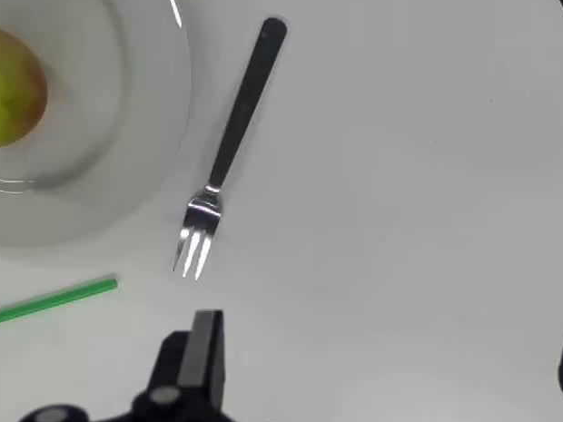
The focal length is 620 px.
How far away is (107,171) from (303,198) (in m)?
0.14

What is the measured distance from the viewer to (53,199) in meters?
0.43

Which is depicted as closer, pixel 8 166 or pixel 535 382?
pixel 8 166

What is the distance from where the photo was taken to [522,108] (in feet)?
1.41

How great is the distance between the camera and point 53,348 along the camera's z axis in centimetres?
50.6

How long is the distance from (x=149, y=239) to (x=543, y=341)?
328 millimetres

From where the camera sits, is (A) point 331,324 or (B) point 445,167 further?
(A) point 331,324

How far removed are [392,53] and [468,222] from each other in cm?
13.8

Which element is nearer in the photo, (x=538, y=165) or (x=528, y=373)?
(x=538, y=165)

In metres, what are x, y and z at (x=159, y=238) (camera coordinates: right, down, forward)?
(-0.092, 0.021, 0.466)

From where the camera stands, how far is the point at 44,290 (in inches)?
19.02

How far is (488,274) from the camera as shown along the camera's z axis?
1.579 ft

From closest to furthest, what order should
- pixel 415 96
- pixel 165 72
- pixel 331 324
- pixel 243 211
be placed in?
pixel 165 72, pixel 415 96, pixel 243 211, pixel 331 324

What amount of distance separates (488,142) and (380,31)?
0.11 metres

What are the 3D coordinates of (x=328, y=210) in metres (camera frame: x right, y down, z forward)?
(0.034, 0.000, 0.458)

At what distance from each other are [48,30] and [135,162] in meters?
0.10

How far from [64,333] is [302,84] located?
0.28 meters

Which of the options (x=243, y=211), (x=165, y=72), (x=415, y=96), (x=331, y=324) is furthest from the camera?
(x=331, y=324)

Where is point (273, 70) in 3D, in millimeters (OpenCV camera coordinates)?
(-5, -92, 417)

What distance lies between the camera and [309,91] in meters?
0.42

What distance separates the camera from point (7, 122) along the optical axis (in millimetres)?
354

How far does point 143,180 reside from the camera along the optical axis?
1.390ft

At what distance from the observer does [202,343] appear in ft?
0.45
